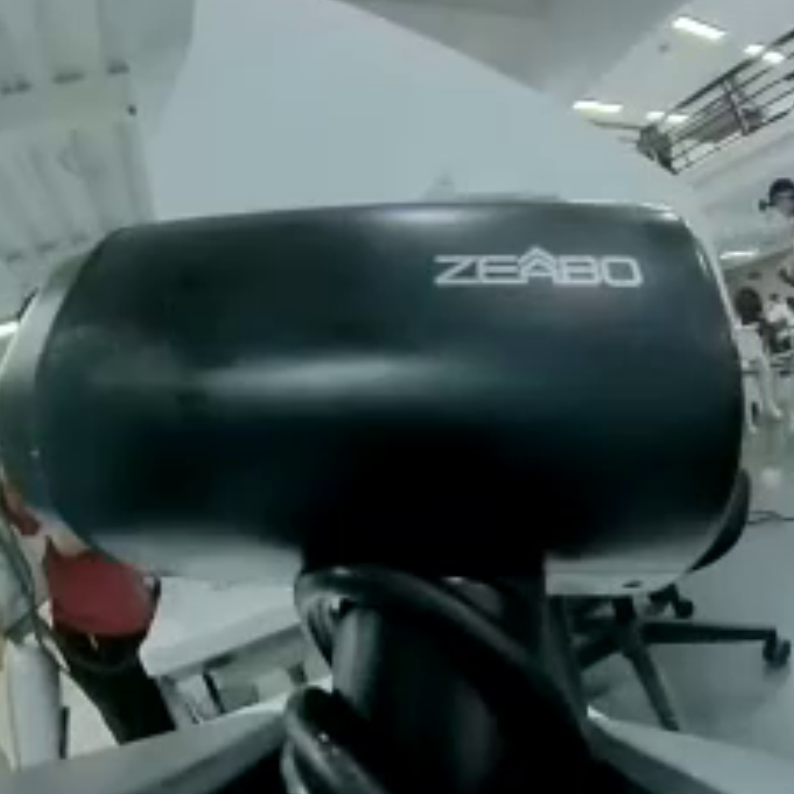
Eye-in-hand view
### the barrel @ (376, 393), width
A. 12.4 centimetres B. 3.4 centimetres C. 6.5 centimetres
C. 6.5 centimetres

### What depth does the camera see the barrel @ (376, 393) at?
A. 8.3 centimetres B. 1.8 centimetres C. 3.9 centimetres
A. 8.3 centimetres

